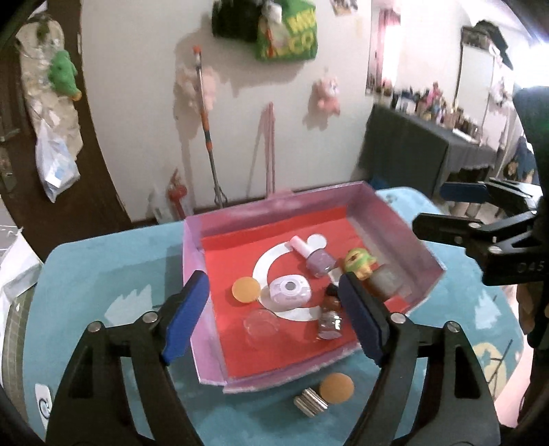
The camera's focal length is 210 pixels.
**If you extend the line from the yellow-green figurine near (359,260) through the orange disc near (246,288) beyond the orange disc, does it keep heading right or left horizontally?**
Left

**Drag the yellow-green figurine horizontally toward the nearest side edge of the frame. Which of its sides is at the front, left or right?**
Right

